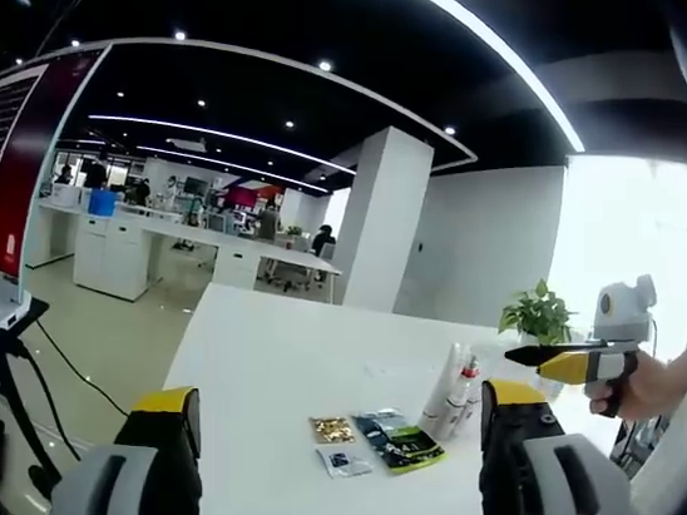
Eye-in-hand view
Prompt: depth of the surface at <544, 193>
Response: 223.2cm.

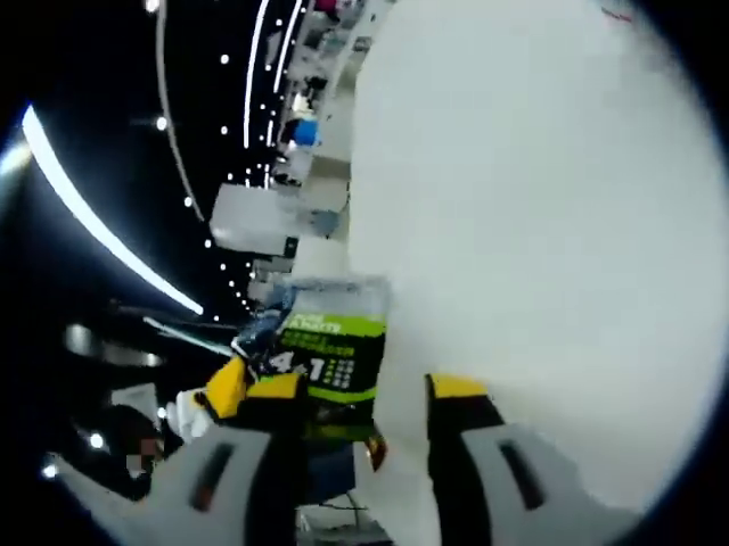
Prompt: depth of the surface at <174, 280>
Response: 310.2cm.

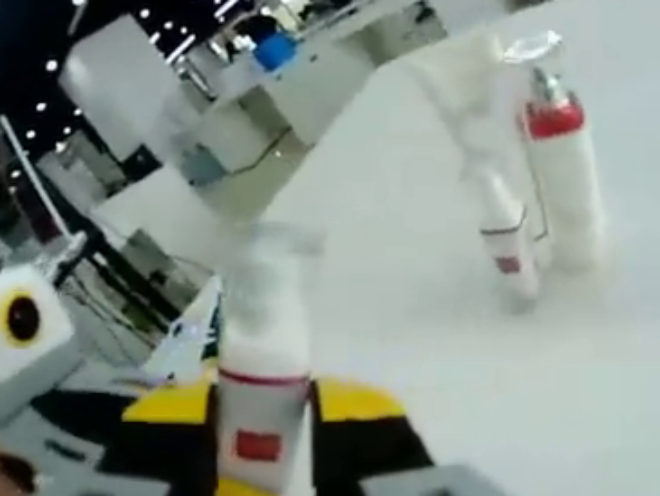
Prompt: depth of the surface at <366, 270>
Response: 39.9cm.

